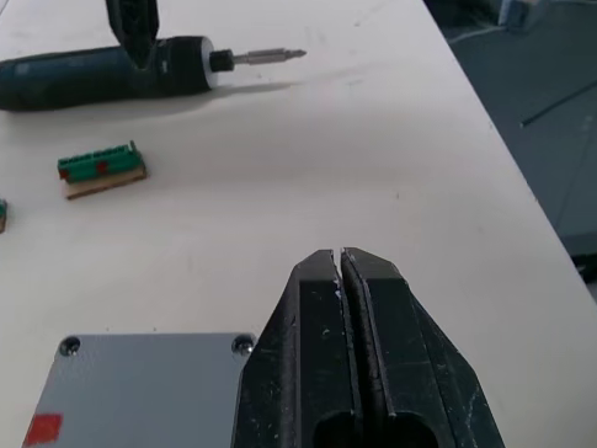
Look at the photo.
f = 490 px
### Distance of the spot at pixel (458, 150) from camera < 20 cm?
no

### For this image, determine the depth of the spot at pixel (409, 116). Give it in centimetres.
Maybe 31.2 cm.

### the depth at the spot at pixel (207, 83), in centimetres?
I'd say 34.0 cm.

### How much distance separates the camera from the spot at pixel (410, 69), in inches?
Roughly 13.6 in.

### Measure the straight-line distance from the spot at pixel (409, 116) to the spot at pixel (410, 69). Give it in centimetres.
Around 5.3 cm, point to point.

